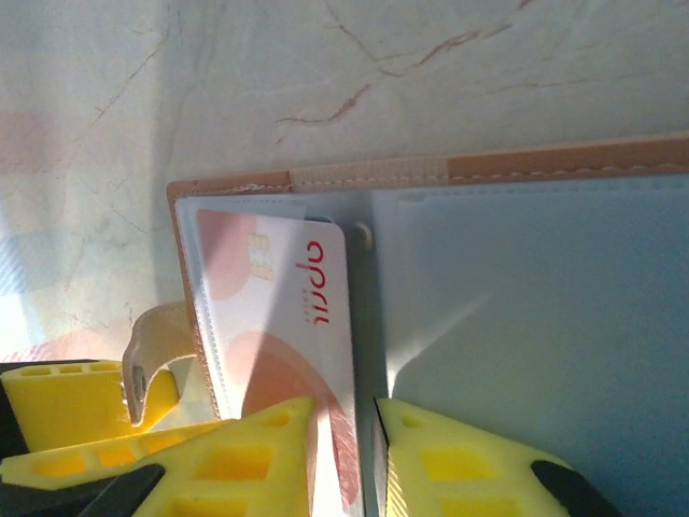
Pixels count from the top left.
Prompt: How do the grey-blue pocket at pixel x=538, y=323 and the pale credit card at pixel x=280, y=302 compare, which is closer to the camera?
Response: the grey-blue pocket

